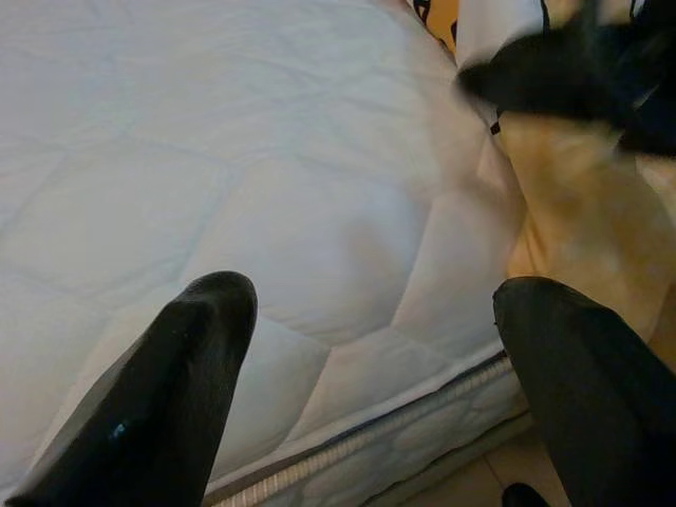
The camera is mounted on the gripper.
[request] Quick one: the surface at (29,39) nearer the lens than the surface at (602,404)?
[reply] no
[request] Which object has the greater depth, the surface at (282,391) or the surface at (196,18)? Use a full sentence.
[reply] Between the surface at (282,391) and the surface at (196,18), the greater distance from the camera belongs to the surface at (196,18).
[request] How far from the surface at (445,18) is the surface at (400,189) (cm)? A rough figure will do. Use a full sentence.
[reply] The direct distance between the surface at (400,189) and the surface at (445,18) works out to 16 centimeters.
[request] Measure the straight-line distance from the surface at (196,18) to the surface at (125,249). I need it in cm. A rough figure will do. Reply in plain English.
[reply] Straight-line distance, the surface at (196,18) to the surface at (125,249): 24 centimeters.
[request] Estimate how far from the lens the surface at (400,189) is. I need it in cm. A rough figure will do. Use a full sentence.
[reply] The camera depth at the surface at (400,189) is 26 centimeters.
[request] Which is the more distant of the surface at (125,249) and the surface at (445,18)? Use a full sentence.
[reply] Of the surface at (125,249) and the surface at (445,18), the one farther from the camera is the surface at (445,18).
